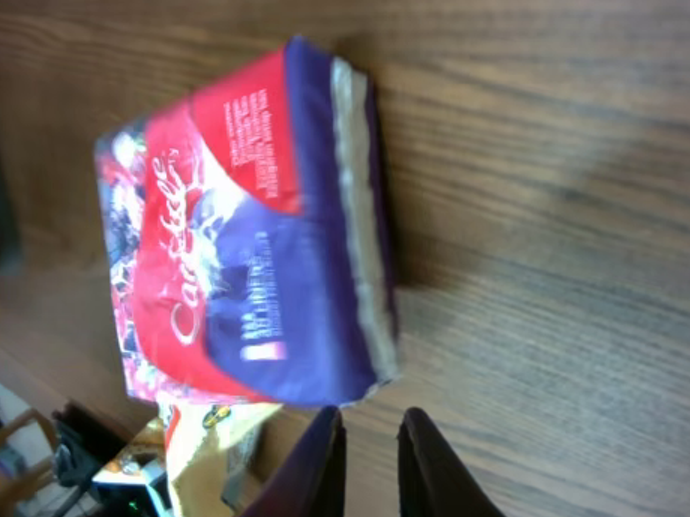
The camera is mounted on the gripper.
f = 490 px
how far is it pixel column 273, row 345 to pixel column 371, row 258
Give it in centimeters. 4.6
Next: depth of pixel column 384, row 195 minus depth of pixel column 371, row 258. Give it in centimeters. 4.1
Is the camera more than 41 centimeters away from pixel column 648, row 481? nope
How far is it from pixel column 338, row 294 over to pixel column 384, row 195? Give it in centimeters. 6.9
how far away is pixel column 498, row 53 from the camera in this shot
Give it in centimeters. 16.9
Pixel column 648, row 481 to pixel column 498, row 53, how far? Give it in centimeters. 18.1
the depth at pixel column 273, row 345? Give it in centimeters. 17.1
